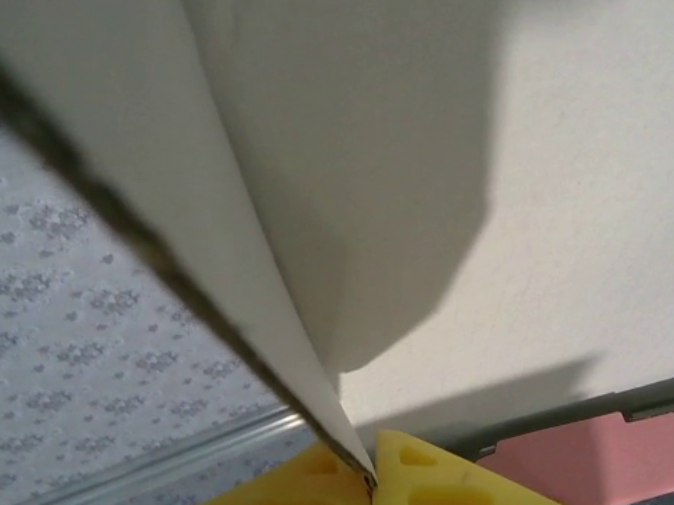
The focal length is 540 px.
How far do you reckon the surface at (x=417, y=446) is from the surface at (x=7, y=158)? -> 48.9 cm or so.
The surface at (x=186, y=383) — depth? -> Its depth is about 72.5 cm.
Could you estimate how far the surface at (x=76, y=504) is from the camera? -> The camera is 77.6 cm from the surface at (x=76, y=504).
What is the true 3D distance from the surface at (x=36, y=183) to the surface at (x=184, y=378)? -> About 32.7 cm, straight-line.
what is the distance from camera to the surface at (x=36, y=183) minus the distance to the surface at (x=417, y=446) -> About 40.2 cm further away.
